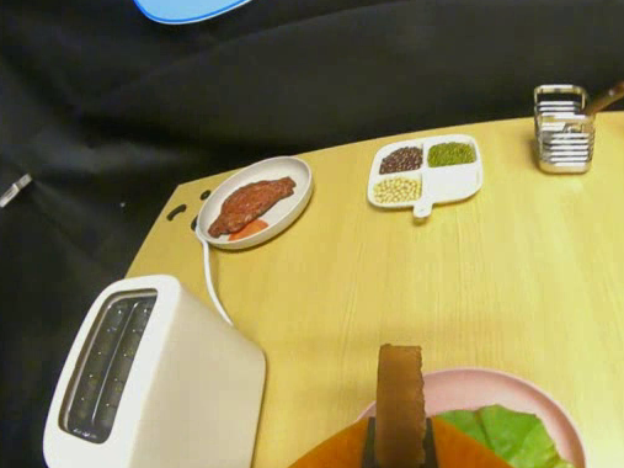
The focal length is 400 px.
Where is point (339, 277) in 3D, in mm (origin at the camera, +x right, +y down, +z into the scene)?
(31, 58, 470)

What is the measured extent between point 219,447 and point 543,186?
492mm

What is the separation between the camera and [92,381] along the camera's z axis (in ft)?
0.88

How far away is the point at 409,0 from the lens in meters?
0.51

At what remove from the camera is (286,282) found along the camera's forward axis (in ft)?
1.64

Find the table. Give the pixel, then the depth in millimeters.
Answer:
(593, 276), 329 millimeters

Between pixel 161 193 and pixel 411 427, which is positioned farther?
pixel 161 193

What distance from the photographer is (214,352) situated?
12.77 inches

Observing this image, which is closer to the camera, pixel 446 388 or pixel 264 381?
pixel 446 388

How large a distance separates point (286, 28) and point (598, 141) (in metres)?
0.53

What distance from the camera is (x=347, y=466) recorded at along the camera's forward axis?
0.10m

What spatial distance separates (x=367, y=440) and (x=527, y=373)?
0.815ft

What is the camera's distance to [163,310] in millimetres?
293

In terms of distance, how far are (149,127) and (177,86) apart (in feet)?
0.43

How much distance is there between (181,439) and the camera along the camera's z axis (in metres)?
0.25

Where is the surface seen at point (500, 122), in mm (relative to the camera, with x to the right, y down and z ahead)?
(298, -220, 592)

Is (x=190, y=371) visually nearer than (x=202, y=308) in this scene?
Yes

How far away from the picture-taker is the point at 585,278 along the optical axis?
332 mm

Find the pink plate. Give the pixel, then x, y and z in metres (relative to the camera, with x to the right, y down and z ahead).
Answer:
(526, 393), at (0.166, 0.146, 0.265)

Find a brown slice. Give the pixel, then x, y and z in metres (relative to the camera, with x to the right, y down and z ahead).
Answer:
(400, 420), at (0.026, 0.068, 0.113)
